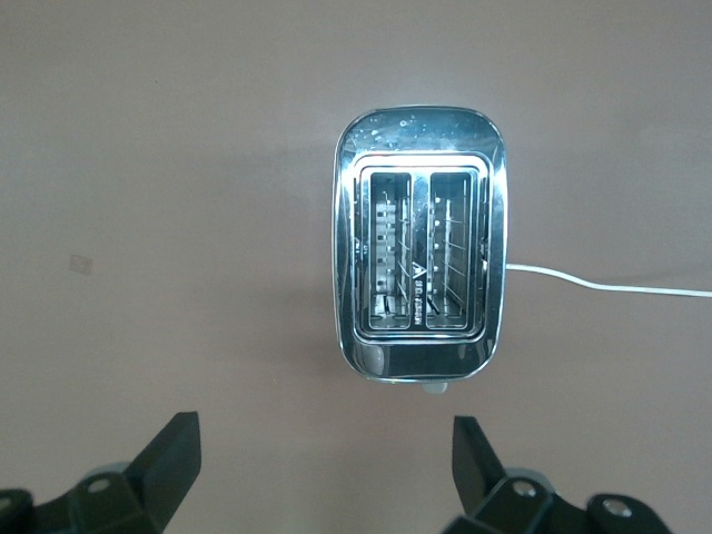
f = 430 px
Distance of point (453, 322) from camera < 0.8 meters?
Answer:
yes
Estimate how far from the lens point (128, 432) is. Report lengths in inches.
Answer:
23.7 inches
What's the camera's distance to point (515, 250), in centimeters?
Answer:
56.4 centimeters
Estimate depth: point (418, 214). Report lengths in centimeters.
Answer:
37.9 centimeters
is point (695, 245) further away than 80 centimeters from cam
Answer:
no
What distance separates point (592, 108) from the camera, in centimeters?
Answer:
53.9 centimeters
